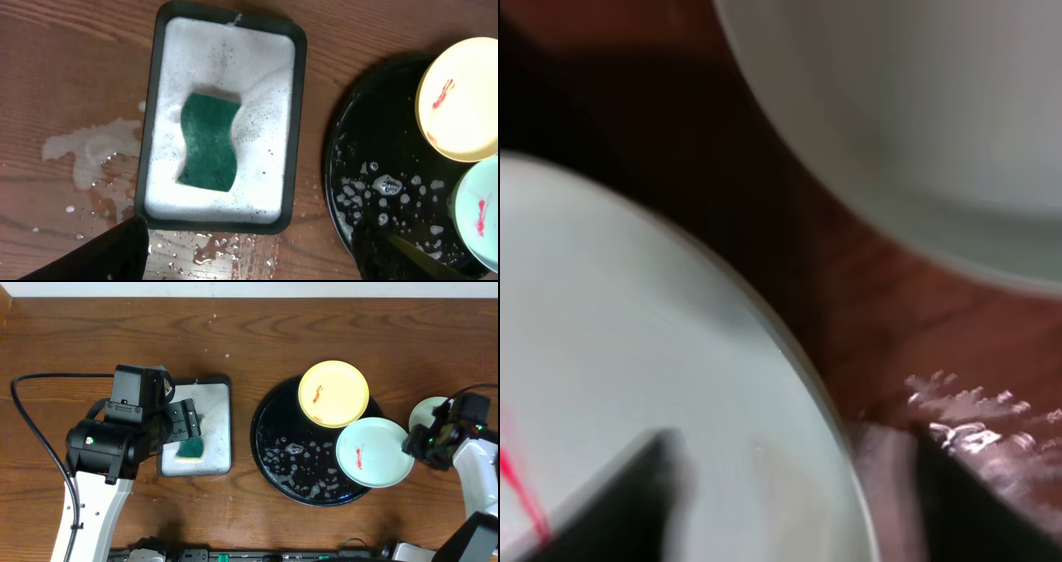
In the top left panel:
how far ahead of the gripper tips is the green sponge at (208, 143) along its axis
Answer in millimetres. Answer in JSON. Answer: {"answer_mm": 203}
Is the robot's tool lined up with the green sponge at (208, 143), allowing 48 mm of error? Answer in JSON. Answer: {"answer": false}
